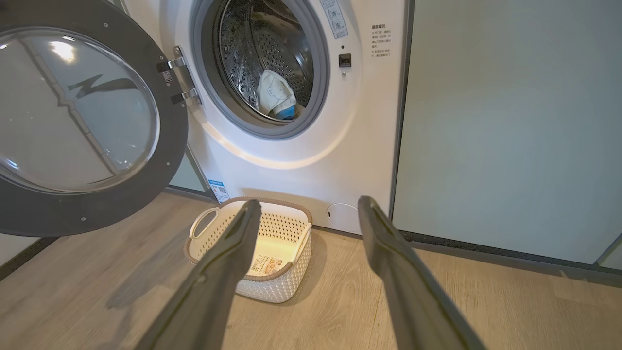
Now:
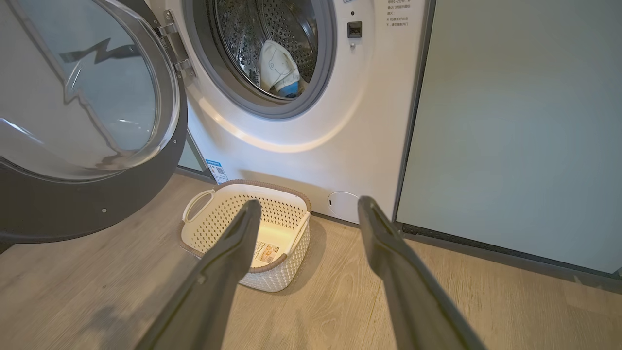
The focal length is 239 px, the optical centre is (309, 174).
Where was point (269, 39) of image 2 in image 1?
[267, 68]
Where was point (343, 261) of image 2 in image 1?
[345, 270]
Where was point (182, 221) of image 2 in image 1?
[189, 238]
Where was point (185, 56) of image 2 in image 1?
[192, 86]
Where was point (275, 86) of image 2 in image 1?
[273, 110]
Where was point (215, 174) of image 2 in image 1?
[217, 194]
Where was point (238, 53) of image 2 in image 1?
[238, 81]
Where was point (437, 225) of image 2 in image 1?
[429, 229]
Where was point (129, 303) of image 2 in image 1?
[137, 323]
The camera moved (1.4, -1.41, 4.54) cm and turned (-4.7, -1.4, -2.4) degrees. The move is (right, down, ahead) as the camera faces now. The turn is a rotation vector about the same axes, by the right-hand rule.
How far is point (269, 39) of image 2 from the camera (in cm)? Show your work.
Match in image 1: (267, 68)
Lens distortion: small
Without the rotation = (267, 68) rotated by (4.7, 1.4, 2.4) degrees = (276, 42)
Parallax in x = 276 - 269 = 7 px, too small to triangulate
Depth: about 61.5 cm
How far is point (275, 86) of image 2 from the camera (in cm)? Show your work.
Match in image 1: (273, 110)
Lens distortion: small
Without the rotation = (273, 110) rotated by (4.7, 1.4, 2.4) degrees = (281, 87)
Parallax in x = 281 - 275 = 6 px, too small to triangulate
Depth: about 65.0 cm
